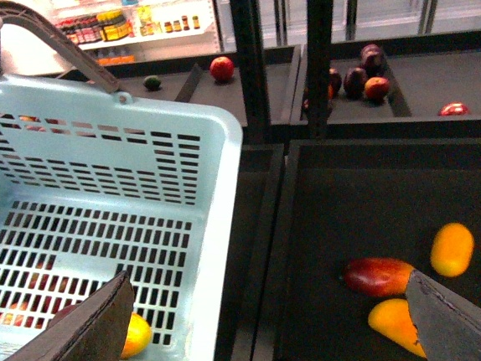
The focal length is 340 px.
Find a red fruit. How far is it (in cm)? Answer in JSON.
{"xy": [374, 276], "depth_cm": 53.1}
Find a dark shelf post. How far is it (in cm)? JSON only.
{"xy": [255, 116], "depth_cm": 78.9}
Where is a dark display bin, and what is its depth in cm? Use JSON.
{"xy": [316, 317], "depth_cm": 52.2}
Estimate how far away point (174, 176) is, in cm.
43.6
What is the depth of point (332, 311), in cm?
53.0
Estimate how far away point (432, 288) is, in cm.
8.8
